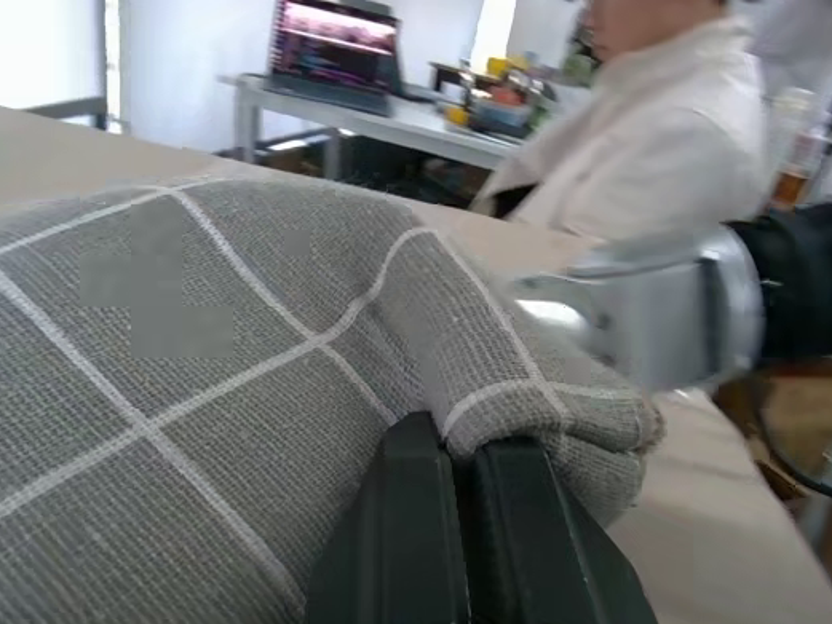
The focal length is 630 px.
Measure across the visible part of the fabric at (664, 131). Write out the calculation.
Physical span ≈ 33.7 cm
Edges: (505, 163), (762, 112)
Span in pixels = √((762 − 505)² + (163 − 112)²) = 262 px
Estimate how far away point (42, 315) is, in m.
0.092
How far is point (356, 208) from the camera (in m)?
0.117
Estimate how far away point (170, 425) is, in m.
0.090
